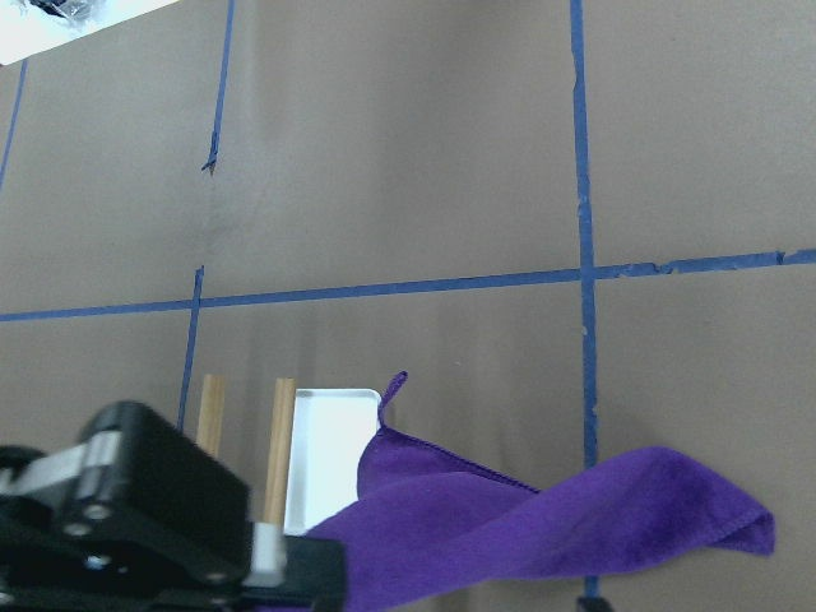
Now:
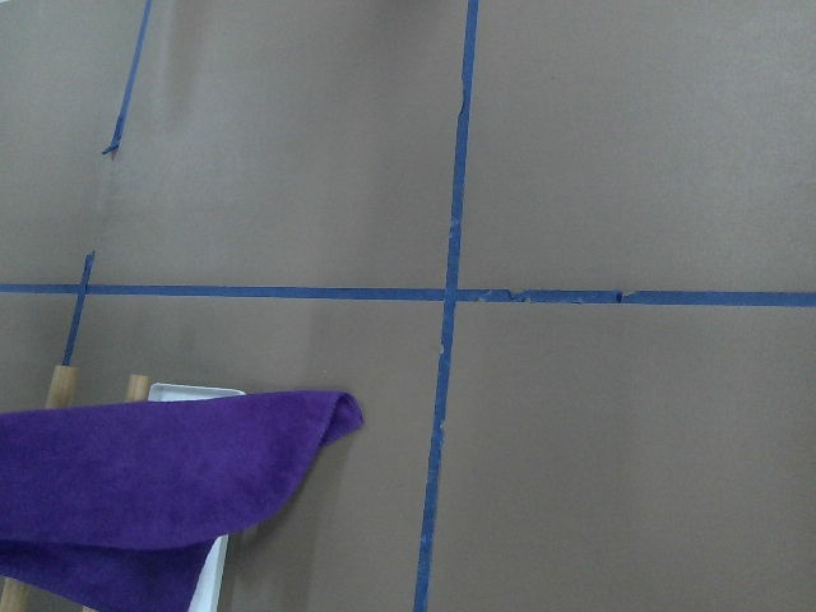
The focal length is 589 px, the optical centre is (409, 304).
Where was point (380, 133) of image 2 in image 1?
[489, 118]
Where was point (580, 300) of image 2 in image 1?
[735, 266]
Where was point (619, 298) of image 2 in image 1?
[779, 260]
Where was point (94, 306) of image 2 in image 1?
[209, 319]
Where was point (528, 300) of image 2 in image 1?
[676, 271]
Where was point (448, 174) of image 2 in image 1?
[569, 151]
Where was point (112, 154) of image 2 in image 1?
[211, 170]
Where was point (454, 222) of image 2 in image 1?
[582, 199]
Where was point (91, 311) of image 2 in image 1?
[206, 324]
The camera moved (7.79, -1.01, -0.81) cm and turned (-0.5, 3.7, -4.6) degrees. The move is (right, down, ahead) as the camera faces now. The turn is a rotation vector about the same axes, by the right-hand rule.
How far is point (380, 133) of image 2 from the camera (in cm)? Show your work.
Same point in image 1: (489, 118)
Lens distortion: small
With the camera's turn undone = (489, 118) rotated by (0.5, -3.7, 4.6) degrees = (466, 119)
Shift in x = 466 - 380 = 86 px
Pixels from centre = 466 - 409 = 57 px
Depth = (focal length * move right - pixels from centre * move ahead) / shift = (589 * 7.79 - 57 * (-0.81)) / 86 = (4588.31 - (-46.17)) / 86 = 4634.48 / 86 = 53.9 cm
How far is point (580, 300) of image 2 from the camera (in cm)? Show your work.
Same point in image 1: (735, 266)
Lens distortion: small
With the camera's turn undone = (735, 266) rotated by (0.5, -3.7, 4.6) degrees = (689, 286)
Shift in x = 689 - 580 = 109 px
Pixels from centre = 689 - 409 = 280 px
Depth = (focal length * move right - pixels from centre * move ahead) / shift = (589 * 7.79 - 280 * (-0.81)) / 109 = (4588.31 - (-226.8)) / 109 = 4815.11 / 109 = 44.2 cm
